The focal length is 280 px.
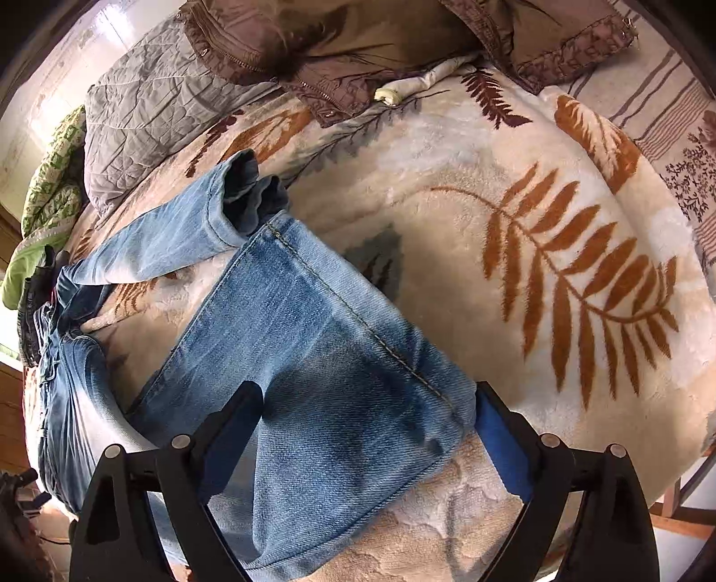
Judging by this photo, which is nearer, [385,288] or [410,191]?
[385,288]

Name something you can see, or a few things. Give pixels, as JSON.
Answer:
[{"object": "grey quilted pillow", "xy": [148, 112]}, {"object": "striped sheet", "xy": [671, 125]}, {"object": "brown garment", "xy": [358, 40]}]

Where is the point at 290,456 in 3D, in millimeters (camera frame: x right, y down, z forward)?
(-29, 59, 96)

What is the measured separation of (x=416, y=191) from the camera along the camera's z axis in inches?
6.61

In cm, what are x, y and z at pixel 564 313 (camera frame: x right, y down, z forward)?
(10.4, 0.3, 11.5)

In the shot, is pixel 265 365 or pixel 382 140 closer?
pixel 265 365

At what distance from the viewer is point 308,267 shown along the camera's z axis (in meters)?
0.13

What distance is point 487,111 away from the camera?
19.2cm

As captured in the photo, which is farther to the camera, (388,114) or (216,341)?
(388,114)

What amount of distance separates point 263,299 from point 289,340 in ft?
0.10

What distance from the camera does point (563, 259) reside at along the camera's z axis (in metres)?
0.12

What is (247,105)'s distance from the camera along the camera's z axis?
313 mm

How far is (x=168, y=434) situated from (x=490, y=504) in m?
0.18

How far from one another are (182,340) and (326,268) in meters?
0.11

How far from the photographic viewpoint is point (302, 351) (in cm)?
12.0

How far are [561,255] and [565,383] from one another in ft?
0.23

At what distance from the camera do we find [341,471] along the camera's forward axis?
8.7 cm

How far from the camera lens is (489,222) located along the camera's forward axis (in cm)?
14.6
